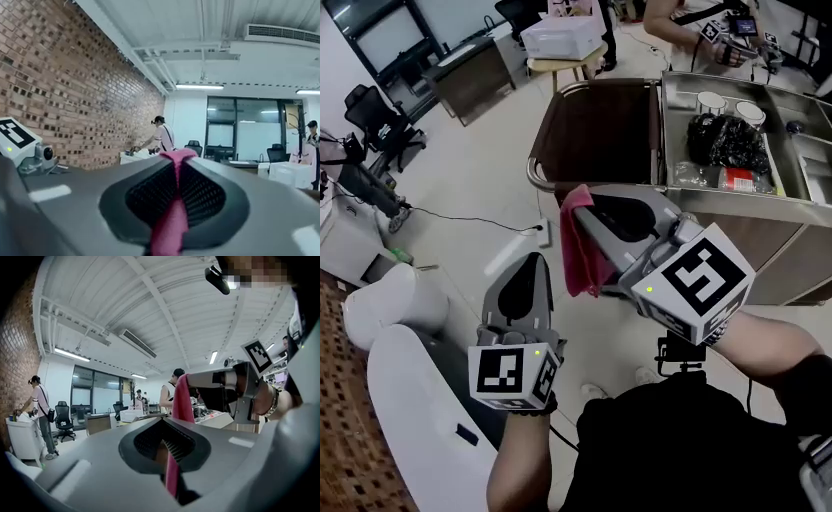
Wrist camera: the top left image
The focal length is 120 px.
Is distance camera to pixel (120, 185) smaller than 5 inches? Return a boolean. true
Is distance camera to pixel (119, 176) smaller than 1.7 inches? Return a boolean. false
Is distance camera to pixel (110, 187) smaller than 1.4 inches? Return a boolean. false
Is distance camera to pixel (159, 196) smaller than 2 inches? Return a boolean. false
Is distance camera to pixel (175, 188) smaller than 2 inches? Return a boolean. false
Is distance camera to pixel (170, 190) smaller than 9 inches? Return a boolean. true
